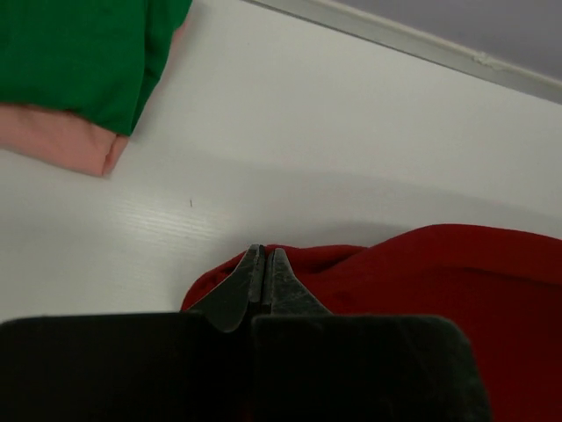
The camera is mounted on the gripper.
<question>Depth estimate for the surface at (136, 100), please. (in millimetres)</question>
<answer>About 325 mm from the camera.</answer>
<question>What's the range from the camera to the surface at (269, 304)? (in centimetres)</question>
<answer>Somewhere near 8.6 cm.</answer>
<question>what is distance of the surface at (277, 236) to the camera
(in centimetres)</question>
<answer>Roughly 37.2 cm from the viewpoint.</answer>
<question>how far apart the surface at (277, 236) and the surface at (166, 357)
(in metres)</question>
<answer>approx 0.339 m</answer>
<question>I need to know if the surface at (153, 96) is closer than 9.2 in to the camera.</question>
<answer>Nope.</answer>
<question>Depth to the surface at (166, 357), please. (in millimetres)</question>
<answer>Depth: 32 mm.</answer>
